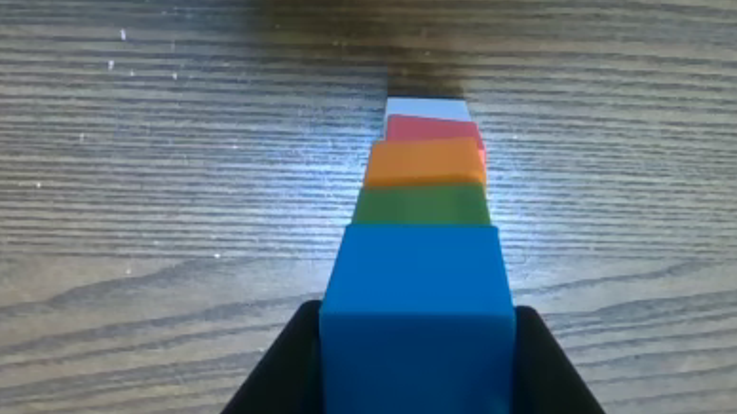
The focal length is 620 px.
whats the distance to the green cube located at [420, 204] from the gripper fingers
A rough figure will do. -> approx. 3 cm
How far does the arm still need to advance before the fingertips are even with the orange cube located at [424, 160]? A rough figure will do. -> approx. 5 cm
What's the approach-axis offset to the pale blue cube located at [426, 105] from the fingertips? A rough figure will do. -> approx. 10 cm
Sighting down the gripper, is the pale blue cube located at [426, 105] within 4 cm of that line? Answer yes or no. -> yes
